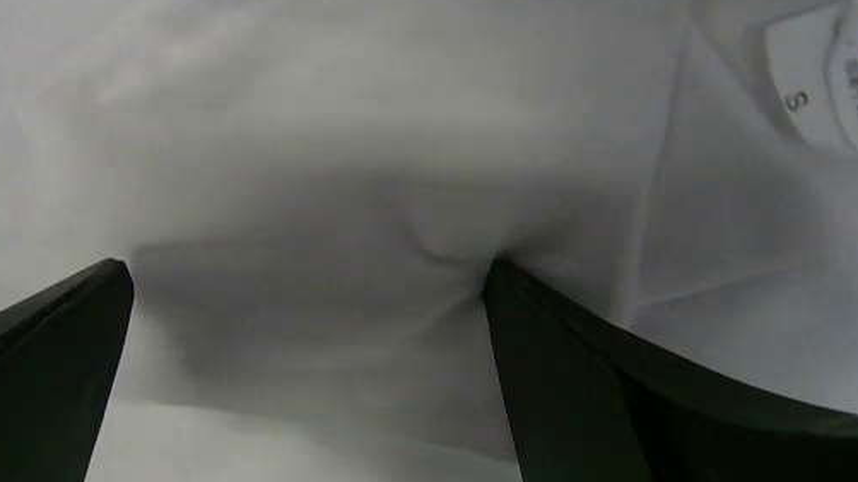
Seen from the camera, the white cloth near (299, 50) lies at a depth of 13.8 centimeters.
